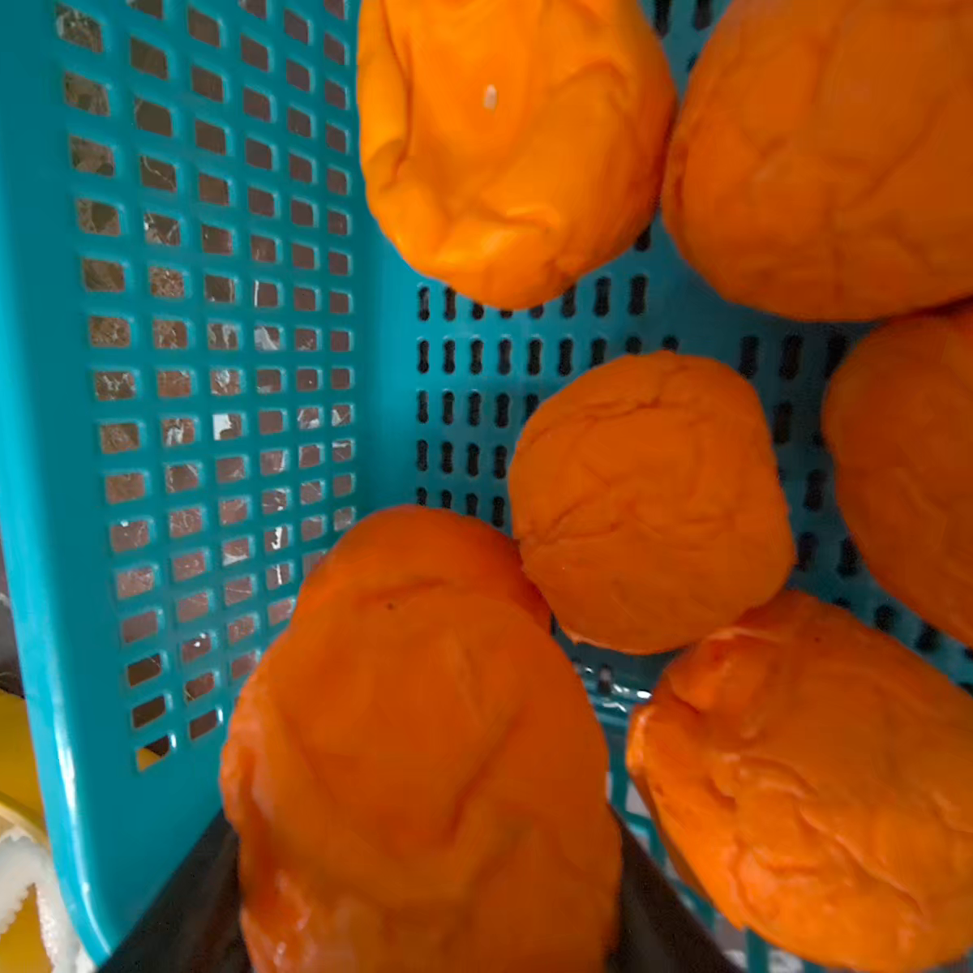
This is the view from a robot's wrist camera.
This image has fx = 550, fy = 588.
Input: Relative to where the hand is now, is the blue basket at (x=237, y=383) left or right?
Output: left
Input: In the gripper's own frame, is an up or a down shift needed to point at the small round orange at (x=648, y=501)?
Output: up
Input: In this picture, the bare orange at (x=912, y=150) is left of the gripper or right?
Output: right
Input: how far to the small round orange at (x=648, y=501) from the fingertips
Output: 6.5 centimetres
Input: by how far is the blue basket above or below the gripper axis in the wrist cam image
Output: 4.6 centimetres up
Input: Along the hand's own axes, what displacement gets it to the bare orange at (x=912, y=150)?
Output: 6.7 centimetres right; 9.3 centimetres up; 2.4 centimetres forward
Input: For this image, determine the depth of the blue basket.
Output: 14.7 centimetres
